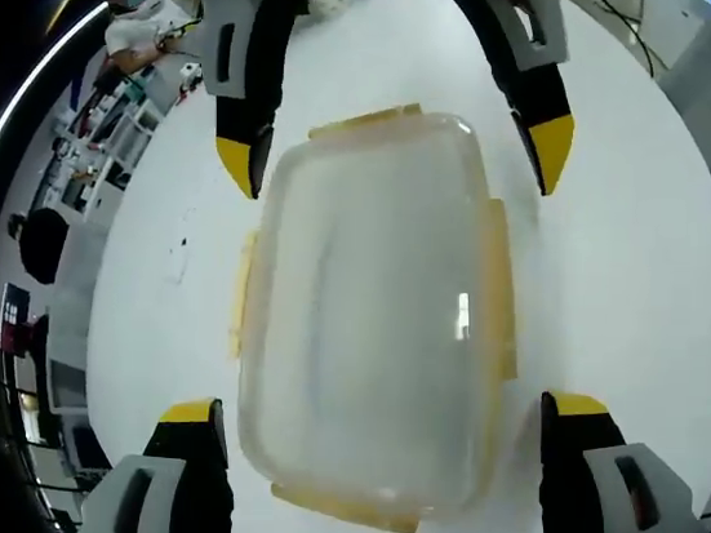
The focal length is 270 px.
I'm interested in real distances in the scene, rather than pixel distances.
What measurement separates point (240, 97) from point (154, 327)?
0.324 meters

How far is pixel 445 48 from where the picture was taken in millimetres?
230

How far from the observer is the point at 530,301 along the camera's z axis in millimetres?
133

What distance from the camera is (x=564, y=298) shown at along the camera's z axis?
124 mm

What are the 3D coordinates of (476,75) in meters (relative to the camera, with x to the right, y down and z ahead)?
(0.112, -0.188, 0.199)

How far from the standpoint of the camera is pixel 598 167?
0.132 metres

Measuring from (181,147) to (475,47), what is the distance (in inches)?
20.90

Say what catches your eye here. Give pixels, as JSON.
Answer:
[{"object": "white tabletop", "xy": [635, 260]}, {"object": "clear plastic food container", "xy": [374, 318]}]

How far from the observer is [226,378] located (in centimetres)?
20.5

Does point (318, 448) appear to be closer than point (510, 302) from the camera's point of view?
No

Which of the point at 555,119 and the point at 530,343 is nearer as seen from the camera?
the point at 555,119

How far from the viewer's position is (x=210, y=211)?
287mm

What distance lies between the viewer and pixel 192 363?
0.229 metres

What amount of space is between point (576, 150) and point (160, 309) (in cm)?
46.1

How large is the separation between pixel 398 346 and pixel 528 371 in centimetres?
7.9

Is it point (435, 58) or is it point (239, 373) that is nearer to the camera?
point (239, 373)

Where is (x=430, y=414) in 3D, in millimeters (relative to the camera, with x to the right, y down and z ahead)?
(42, 87, 139)

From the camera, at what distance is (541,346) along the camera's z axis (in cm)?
12.3
